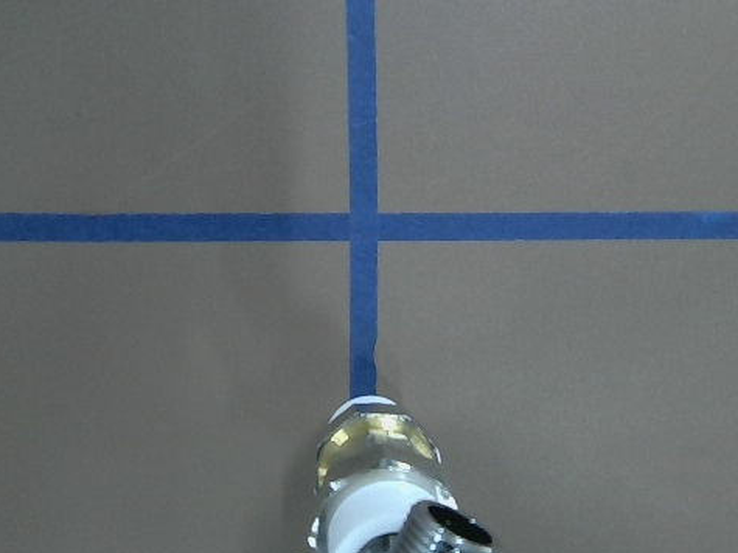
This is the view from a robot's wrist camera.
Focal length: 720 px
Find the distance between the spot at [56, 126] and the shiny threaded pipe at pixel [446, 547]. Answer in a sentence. Measured point to point, the spot at [56, 126] and the shiny threaded pipe at pixel [446, 547] are 0.190 metres apart.
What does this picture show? A shiny metal fitting with white parts and a threaded end stands on a grey-brown surface marked with a cross of blue tape.
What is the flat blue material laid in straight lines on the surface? It is blue tape.
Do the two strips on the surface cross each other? Yes, the two strips cross each other.
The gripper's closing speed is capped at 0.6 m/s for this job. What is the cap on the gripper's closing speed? The closing speed is capped at 0.6 m/s.
